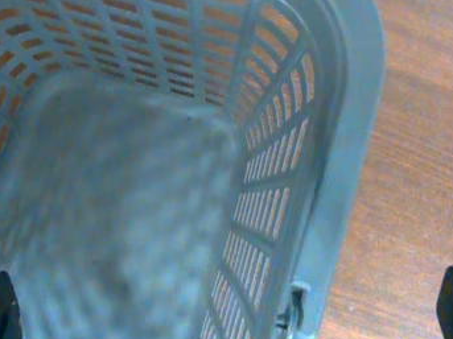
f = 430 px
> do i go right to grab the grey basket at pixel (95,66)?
no
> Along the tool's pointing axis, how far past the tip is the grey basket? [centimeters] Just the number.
33.5
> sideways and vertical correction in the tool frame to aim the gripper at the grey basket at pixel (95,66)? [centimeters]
left 13.2 / down 4.5
